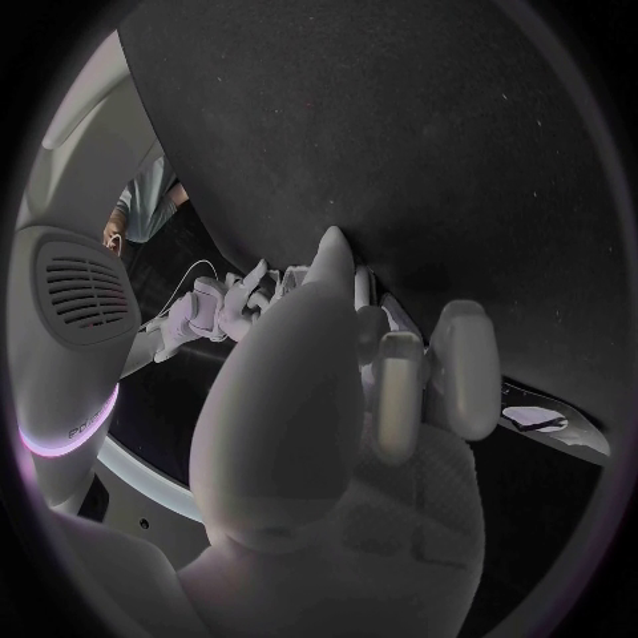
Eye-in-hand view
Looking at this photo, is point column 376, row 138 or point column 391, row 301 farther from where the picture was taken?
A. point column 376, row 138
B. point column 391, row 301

B. point column 391, row 301

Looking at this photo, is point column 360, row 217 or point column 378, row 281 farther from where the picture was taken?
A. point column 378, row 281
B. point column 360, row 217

A. point column 378, row 281

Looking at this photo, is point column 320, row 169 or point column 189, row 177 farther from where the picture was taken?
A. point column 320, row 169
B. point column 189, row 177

B. point column 189, row 177

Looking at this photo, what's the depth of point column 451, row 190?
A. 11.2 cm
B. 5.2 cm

B. 5.2 cm

